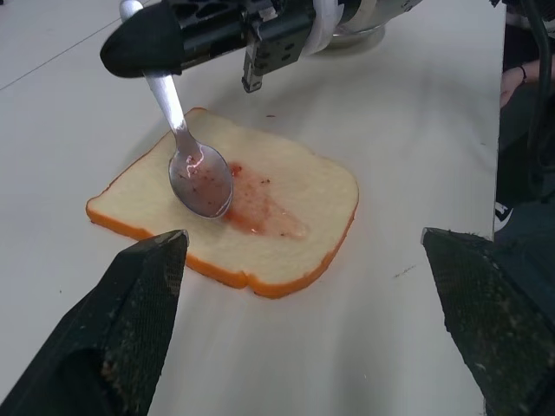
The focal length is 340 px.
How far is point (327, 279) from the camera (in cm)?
19.1
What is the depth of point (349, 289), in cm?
18.6
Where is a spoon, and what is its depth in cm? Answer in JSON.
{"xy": [192, 165], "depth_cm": 18.5}
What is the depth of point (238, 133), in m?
0.253
